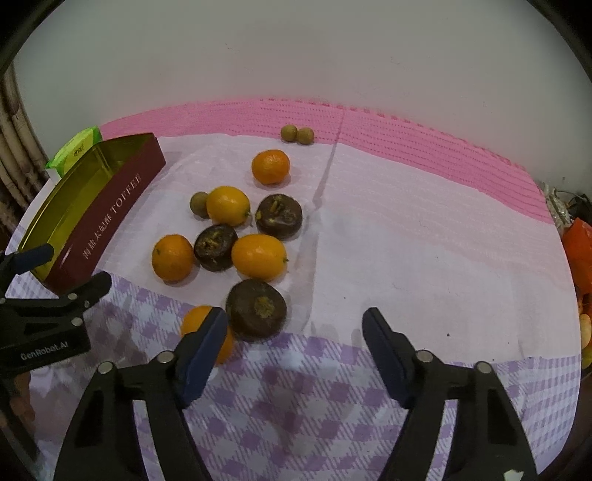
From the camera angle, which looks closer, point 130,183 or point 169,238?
point 169,238

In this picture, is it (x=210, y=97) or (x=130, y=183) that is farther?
(x=210, y=97)

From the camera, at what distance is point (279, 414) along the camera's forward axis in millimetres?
118

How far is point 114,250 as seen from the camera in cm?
19.1

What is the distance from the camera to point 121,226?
20.9 cm

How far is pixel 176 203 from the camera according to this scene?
0.741ft

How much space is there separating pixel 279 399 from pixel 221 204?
0.159 metres

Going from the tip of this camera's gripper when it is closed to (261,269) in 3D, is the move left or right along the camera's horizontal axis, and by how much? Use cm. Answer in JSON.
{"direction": "left", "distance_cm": 2.4}

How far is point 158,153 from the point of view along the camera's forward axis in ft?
0.826

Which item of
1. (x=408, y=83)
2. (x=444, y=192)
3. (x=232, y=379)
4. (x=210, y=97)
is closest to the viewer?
(x=232, y=379)

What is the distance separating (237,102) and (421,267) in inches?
16.71

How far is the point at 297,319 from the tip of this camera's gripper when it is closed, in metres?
0.031

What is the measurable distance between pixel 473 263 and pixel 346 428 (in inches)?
7.91

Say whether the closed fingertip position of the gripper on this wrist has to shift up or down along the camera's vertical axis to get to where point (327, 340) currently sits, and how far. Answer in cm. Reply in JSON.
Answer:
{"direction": "down", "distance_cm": 2.5}

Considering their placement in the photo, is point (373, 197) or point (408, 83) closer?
point (373, 197)

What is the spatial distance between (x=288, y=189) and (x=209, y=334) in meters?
0.181

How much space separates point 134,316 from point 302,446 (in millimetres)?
166

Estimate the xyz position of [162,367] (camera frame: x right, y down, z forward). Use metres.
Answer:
(-0.048, 0.043, 0.065)

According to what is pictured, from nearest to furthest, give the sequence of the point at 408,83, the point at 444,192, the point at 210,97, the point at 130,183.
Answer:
the point at 130,183 → the point at 444,192 → the point at 408,83 → the point at 210,97

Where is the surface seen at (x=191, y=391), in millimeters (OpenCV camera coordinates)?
(-36, 50, 63)

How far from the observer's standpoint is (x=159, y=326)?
0.152 meters

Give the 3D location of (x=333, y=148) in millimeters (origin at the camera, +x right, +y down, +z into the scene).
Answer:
(53, -135, 281)

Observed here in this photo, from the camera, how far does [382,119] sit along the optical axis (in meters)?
0.334

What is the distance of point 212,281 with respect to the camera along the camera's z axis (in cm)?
17.7

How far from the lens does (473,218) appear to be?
8.75 inches

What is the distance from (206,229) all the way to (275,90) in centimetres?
33.8

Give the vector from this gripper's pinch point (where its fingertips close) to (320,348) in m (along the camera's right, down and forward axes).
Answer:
(0.016, 0.029, 0.012)
